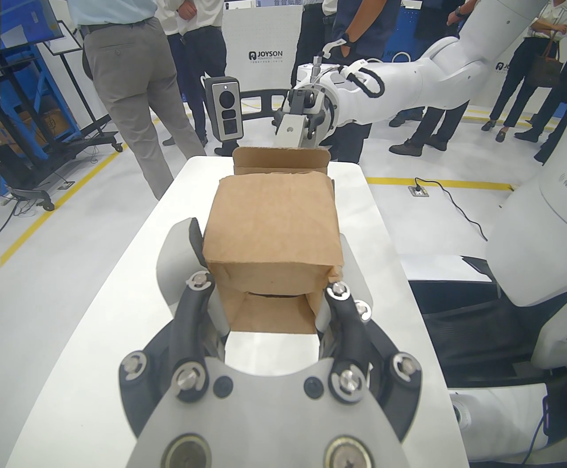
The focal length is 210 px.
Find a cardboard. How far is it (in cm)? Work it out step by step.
Location: (272, 251)
Edge pixels: (204, 238), (340, 242)
Apparent size = sqrt((340 - 204)^2 + (242 - 238)^2) = 136 px
Real size: about 6.6 cm
Depth = focal length * real size / apparent size = 210 * 6.6 / 136 = 10.2 cm
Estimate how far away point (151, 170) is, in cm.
103.7
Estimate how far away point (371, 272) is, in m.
0.426
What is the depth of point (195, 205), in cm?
56.8
